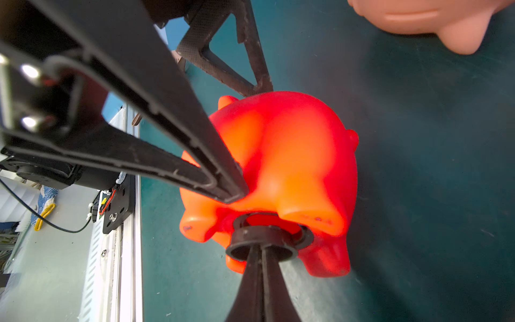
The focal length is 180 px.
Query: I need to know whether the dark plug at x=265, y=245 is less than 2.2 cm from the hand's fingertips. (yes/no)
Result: Yes
